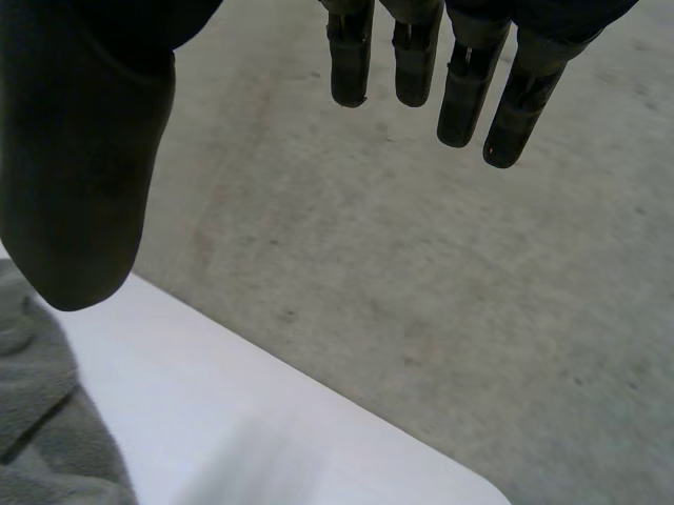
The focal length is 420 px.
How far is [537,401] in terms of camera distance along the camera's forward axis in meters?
0.627

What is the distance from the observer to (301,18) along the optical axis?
0.615 meters

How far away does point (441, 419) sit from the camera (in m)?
0.655

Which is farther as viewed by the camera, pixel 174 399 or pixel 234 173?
pixel 234 173

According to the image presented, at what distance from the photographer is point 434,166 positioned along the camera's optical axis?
610 millimetres

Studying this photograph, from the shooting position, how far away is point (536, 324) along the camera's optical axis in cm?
61.3

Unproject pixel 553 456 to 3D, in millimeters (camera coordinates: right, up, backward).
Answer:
(339, -320, -634)

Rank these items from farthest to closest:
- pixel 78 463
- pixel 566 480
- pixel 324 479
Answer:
pixel 566 480 > pixel 324 479 > pixel 78 463

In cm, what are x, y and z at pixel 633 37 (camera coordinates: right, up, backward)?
(39.6, 28.0, -54.2)

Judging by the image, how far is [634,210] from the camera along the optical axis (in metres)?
0.570

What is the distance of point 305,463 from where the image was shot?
0.482m

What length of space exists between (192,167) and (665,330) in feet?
2.456

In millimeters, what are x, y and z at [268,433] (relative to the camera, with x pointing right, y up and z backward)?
(-79, -224, -499)

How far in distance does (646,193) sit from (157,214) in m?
0.734

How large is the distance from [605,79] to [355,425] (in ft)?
1.952

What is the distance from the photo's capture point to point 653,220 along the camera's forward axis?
56.8cm

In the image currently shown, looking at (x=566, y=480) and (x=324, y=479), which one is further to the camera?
(x=566, y=480)

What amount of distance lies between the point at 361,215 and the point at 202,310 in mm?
313

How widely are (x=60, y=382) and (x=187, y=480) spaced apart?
0.146 metres

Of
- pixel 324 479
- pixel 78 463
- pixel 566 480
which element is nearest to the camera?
pixel 78 463

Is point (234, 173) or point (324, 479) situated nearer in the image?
point (324, 479)

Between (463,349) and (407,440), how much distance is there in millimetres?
167

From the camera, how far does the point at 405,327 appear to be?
646 mm
